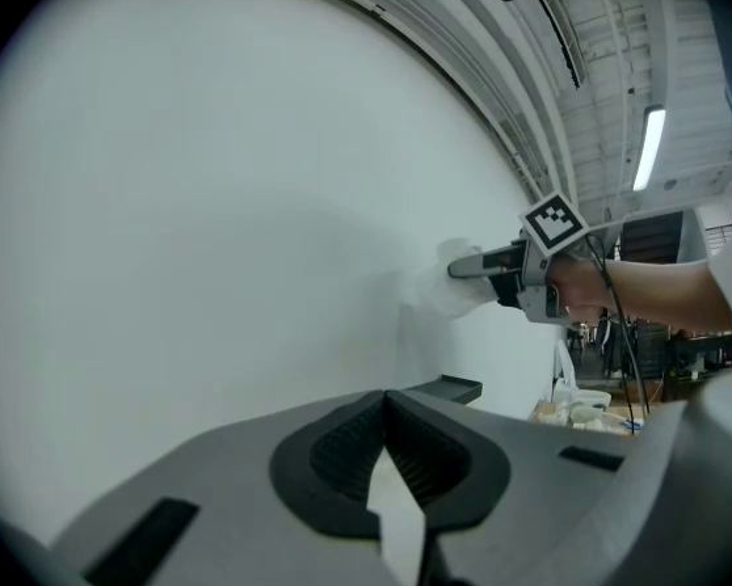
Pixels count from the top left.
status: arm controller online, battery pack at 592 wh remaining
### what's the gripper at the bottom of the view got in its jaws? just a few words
something thin and white

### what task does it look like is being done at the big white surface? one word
wiping

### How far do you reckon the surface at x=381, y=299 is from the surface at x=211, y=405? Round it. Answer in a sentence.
In the real scene, the surface at x=381, y=299 and the surface at x=211, y=405 are separated by 10 in, point to point.

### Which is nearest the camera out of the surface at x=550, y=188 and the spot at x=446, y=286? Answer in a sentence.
For the surface at x=550, y=188 versus the spot at x=446, y=286, closer to the camera is the spot at x=446, y=286.

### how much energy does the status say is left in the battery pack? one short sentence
the battery pack has 592 wh remaining.

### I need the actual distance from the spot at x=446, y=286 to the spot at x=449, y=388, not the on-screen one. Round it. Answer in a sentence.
In the real scene, the spot at x=446, y=286 and the spot at x=449, y=388 are separated by 7 in, point to point.

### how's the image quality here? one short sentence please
it's a bit soft and hazy, with dark corners from the wide lens.

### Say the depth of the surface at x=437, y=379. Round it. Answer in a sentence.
The distance from the camera to the surface at x=437, y=379 is 14 in.

